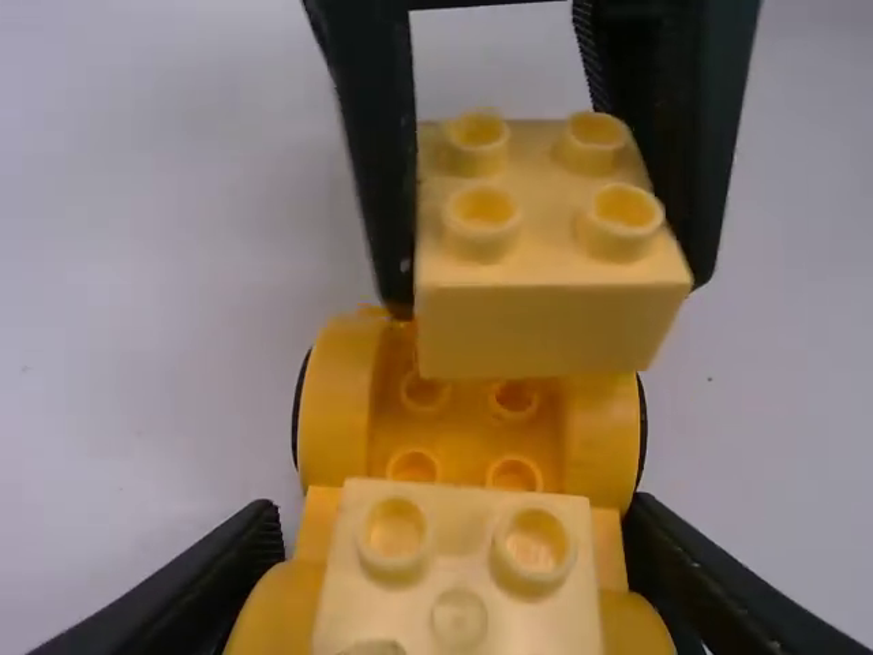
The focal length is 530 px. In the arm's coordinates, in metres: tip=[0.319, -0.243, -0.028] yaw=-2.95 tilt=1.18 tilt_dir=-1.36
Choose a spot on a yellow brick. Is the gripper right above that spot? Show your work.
Yellow brick: pixel (457, 601)
Where the gripper would land: (450, 526)
Offset right in the picture: about 0.001 m
Offset up in the picture: about -0.020 m
Picture right, in the arm's axes = (cos(yaw), sin(yaw)) = (cos(-2.95), sin(-2.95)) = (-0.982, -0.190)
Picture up, in the arm's axes = (-sin(yaw), cos(yaw)) = (0.190, -0.982)
Move = offset right * picture right + offset up * picture up = 0.001 * (-0.982, -0.190) + (-0.020) * (0.190, -0.982) = (-0.005, 0.019) m
Goal = tip + move = (0.319, -0.243) + (-0.005, 0.019) = (0.314, -0.224) m
Distance to move = sqrt((-0.005)^2 + 0.019^2) = 0.01965 m
Lined up (within 0.02 m)? 0.01965 < 0.02, so yes
